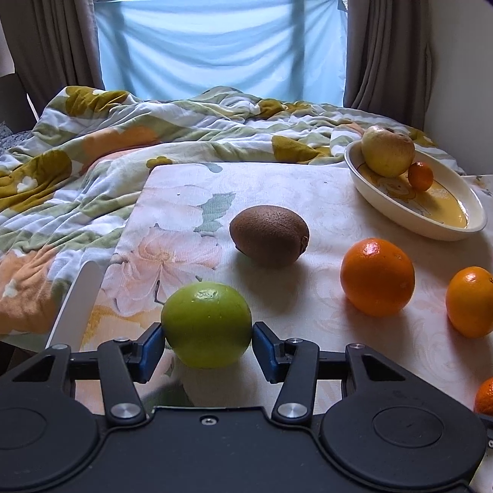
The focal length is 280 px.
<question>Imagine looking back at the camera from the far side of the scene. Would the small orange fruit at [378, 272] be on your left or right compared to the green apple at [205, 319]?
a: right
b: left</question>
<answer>b</answer>
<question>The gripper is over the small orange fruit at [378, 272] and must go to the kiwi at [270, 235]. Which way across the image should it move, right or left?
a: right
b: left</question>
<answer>b</answer>
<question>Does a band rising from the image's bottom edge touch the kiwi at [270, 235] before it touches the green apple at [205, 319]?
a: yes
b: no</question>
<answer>b</answer>
